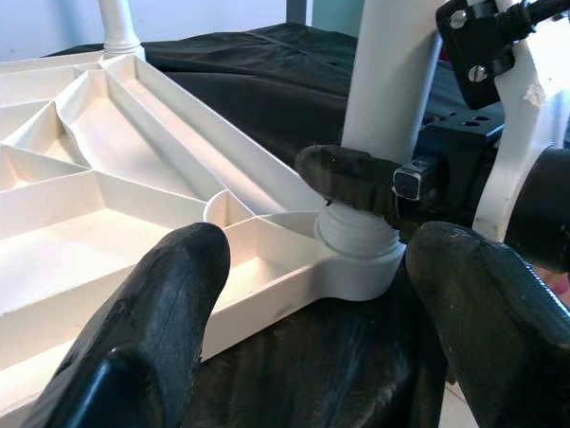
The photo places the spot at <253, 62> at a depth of 57 centimetres.
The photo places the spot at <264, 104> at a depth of 41 centimetres.
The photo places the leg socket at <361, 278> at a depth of 20 centimetres.
